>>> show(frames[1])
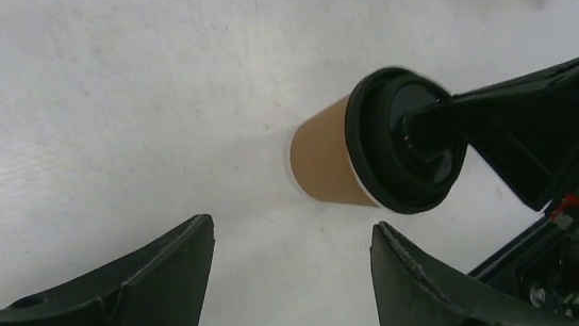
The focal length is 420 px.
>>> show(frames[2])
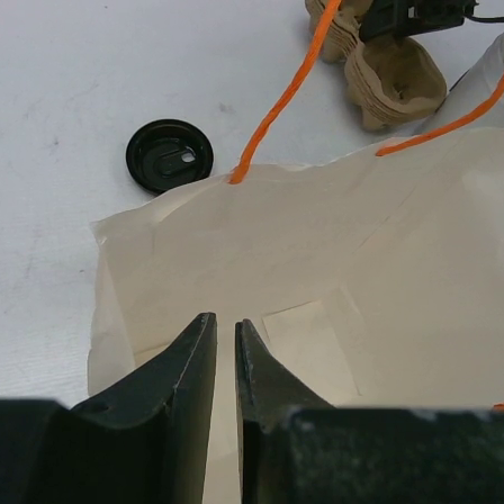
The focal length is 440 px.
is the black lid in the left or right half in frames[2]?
left

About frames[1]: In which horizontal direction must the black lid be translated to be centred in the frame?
left

